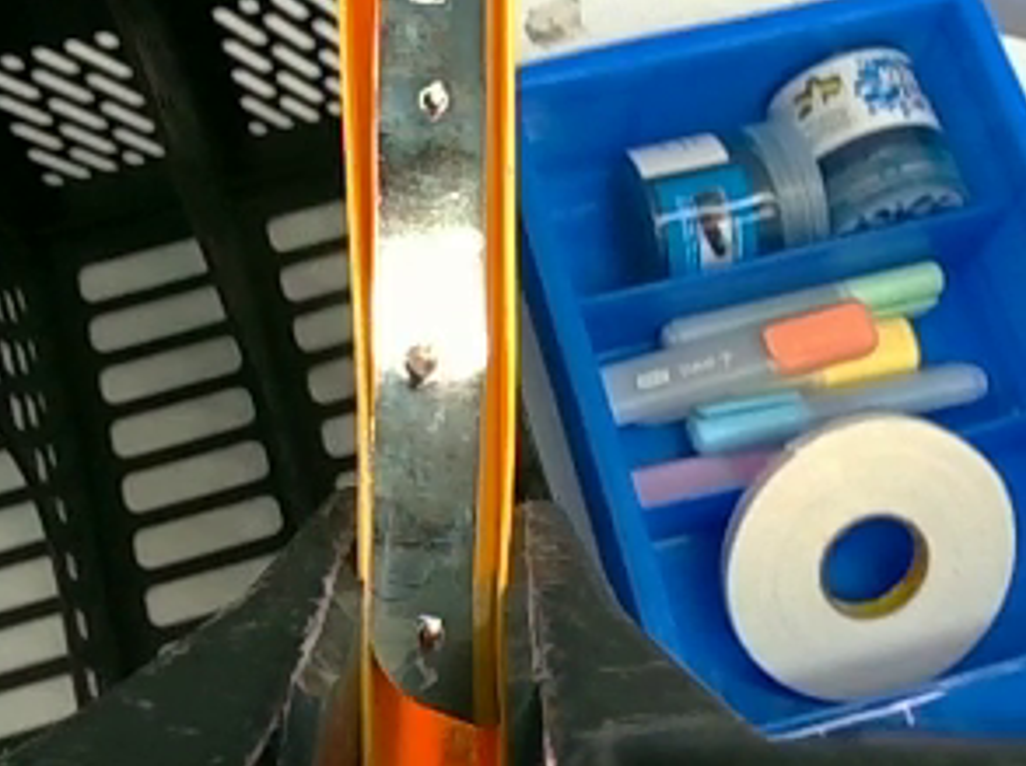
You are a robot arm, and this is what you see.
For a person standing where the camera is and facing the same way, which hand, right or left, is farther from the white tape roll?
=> Left
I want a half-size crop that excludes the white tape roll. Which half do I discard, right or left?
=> Right
